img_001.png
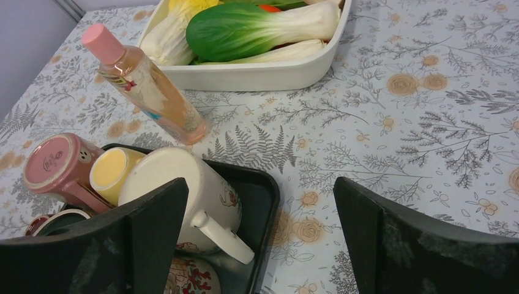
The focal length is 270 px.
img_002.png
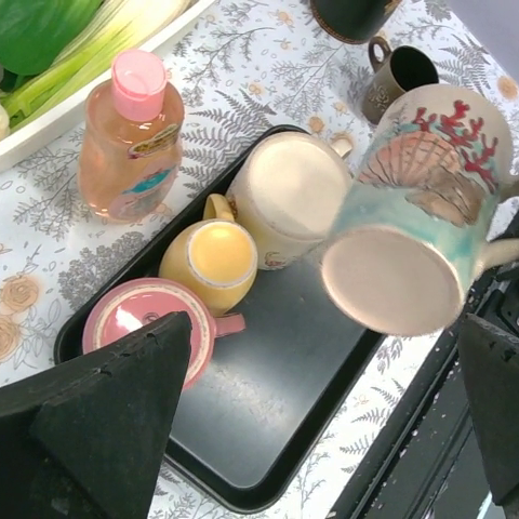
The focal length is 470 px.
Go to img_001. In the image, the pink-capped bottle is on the left.
